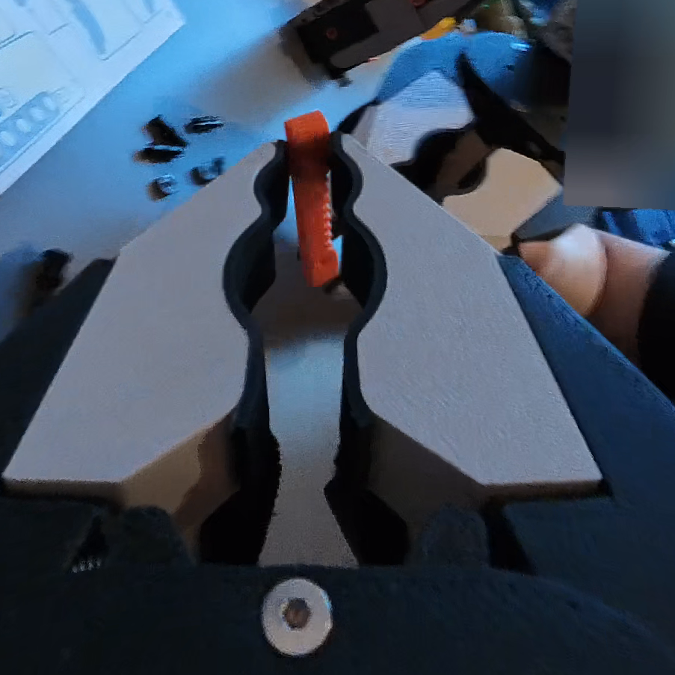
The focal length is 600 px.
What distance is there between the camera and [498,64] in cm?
22.8

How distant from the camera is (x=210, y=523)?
0.194 m

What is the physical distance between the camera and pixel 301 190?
0.464 feet

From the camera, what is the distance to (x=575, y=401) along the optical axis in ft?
0.254

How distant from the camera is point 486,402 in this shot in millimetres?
77

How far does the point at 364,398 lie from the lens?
77 millimetres

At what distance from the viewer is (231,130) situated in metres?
0.259

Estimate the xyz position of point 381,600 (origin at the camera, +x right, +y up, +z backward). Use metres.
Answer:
(0.004, -0.021, -0.058)

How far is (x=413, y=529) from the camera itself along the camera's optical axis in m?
0.082

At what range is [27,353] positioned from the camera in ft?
0.265

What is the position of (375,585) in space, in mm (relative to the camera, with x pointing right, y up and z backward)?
(3, -20, -59)
